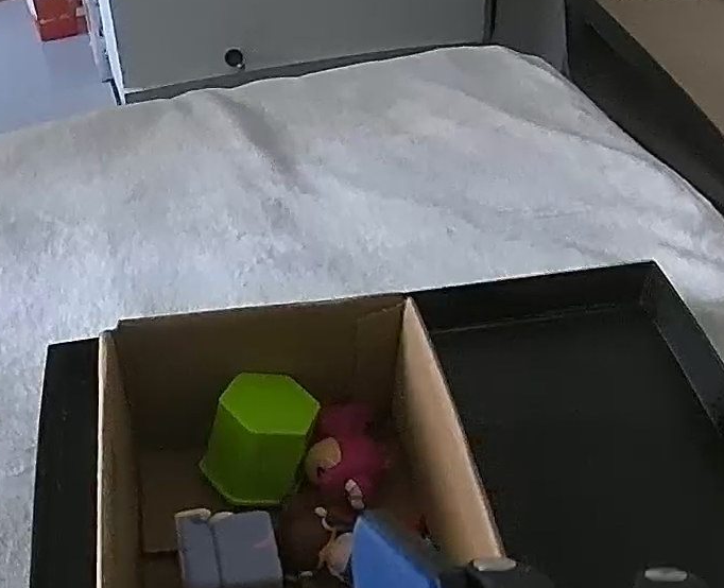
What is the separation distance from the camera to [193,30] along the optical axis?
1652mm

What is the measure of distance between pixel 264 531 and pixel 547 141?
49.0cm

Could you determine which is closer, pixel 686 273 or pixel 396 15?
pixel 686 273

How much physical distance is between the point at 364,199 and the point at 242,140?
5.75 inches

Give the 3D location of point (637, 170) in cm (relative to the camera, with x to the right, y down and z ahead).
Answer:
(24.9, -10.9, 66.8)

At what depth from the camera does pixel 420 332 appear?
1.207ft

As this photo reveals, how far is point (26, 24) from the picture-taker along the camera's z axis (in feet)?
7.303

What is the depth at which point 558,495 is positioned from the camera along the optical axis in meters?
0.416

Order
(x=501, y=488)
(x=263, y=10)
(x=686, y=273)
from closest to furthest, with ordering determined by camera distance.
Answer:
(x=501, y=488)
(x=686, y=273)
(x=263, y=10)

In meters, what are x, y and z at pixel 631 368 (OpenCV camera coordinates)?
(0.177, 0.045, 0.490)

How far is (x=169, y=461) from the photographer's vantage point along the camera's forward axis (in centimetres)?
40.9

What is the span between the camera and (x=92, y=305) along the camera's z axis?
0.539 metres

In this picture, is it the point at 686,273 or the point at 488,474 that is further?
the point at 686,273

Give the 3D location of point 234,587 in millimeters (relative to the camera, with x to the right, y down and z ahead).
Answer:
(-51, 126, 319)

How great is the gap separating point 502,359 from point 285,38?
1424mm

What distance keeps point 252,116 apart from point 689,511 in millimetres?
536

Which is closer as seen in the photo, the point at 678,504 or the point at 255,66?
the point at 678,504

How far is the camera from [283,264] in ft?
1.894

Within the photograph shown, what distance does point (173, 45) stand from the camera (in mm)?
1660

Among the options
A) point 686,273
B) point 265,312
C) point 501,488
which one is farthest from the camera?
point 686,273

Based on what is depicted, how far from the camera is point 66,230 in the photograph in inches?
24.08

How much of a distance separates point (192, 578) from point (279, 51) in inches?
62.93

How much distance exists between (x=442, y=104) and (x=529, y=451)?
1.376ft
